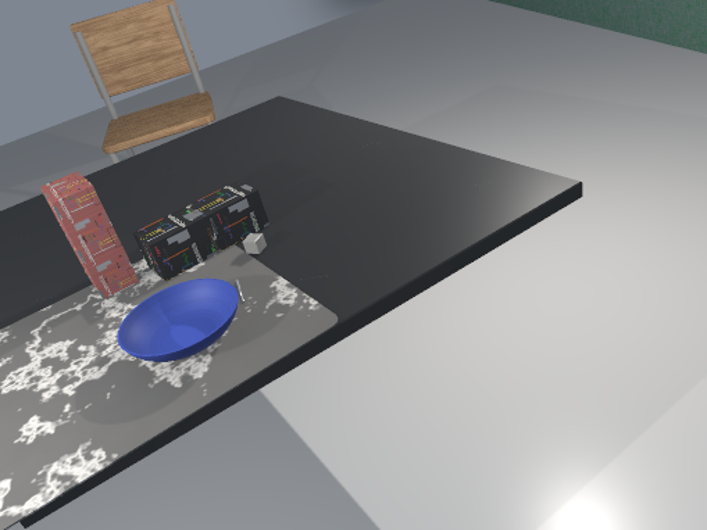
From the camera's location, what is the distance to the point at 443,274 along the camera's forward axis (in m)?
0.87

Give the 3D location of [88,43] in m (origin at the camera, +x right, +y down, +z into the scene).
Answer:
(-1.058, -0.882, 2.496)

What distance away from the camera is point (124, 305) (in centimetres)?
95.0

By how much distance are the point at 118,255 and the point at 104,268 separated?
28 mm

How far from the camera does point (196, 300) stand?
2.899 ft

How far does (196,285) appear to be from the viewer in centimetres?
88.5

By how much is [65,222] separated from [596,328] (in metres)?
1.26

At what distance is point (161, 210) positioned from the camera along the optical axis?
124.5 cm

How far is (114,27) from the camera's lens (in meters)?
2.49

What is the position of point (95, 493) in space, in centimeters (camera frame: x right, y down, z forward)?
(-62.4, 55.2, 149.3)

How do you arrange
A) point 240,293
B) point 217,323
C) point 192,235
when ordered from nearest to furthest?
point 217,323
point 240,293
point 192,235

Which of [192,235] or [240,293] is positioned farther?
[192,235]

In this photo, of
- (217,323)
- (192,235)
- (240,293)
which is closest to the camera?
(217,323)

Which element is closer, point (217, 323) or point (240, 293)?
point (217, 323)

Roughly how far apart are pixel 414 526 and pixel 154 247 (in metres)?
0.74

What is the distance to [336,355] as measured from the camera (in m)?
1.73

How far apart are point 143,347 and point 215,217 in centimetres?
26.8

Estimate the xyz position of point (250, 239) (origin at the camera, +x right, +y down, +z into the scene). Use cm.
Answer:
(-16.3, -4.0, 98.8)

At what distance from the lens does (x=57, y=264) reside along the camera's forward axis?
3.739 ft

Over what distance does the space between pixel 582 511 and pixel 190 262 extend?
85.5 centimetres

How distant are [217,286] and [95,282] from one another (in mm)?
229

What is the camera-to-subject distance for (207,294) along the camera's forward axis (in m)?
0.88
